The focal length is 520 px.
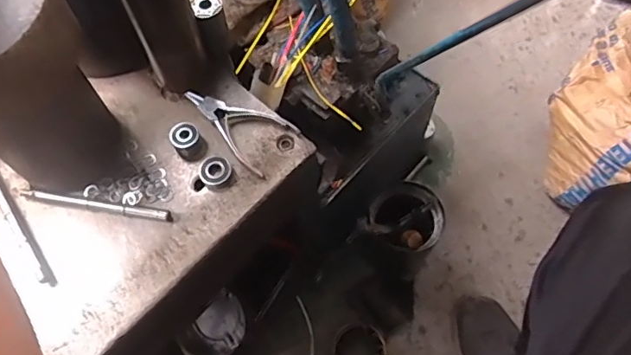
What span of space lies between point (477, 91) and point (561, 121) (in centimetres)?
19.5

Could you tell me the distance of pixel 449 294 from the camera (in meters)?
0.942

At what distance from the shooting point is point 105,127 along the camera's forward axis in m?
0.540

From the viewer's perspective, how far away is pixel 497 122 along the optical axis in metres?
1.083

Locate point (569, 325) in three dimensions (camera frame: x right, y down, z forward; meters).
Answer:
(0.239, 0.140, 0.496)

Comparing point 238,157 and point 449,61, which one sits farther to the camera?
point 449,61

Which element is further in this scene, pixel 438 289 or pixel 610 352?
pixel 438 289

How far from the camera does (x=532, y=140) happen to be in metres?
1.054

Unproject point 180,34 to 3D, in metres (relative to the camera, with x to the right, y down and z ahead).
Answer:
(-0.143, -0.152, 0.546)

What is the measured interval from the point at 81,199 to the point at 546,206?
2.684 feet

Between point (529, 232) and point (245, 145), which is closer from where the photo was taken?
point (245, 145)

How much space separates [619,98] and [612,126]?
0.052 meters

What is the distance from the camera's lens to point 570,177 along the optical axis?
0.955 metres

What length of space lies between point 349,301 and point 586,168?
483 mm

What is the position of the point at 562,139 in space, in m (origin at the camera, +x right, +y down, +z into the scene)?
(0.461, -0.070, 0.974)

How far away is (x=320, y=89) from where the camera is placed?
708 millimetres

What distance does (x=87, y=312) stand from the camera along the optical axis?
50.2 centimetres

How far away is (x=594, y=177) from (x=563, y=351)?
520 millimetres

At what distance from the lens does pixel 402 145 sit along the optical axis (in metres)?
1.067

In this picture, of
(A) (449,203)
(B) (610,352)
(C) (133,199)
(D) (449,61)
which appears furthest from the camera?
(D) (449,61)

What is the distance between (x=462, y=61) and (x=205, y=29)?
711mm

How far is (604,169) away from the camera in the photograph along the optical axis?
900 millimetres

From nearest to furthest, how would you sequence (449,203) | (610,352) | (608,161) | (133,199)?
1. (610,352)
2. (133,199)
3. (608,161)
4. (449,203)
